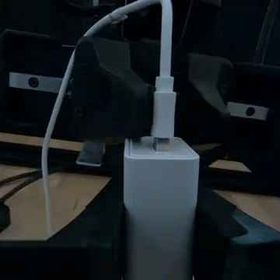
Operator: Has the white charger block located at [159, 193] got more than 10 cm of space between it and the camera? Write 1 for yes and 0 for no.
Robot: 0
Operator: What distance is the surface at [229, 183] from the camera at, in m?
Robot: 0.554 m
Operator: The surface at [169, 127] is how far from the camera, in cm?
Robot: 8.3 cm
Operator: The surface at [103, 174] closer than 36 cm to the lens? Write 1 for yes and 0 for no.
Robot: 0
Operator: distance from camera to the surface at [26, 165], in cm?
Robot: 52.8 cm
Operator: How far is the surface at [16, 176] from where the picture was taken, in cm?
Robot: 47.4 cm
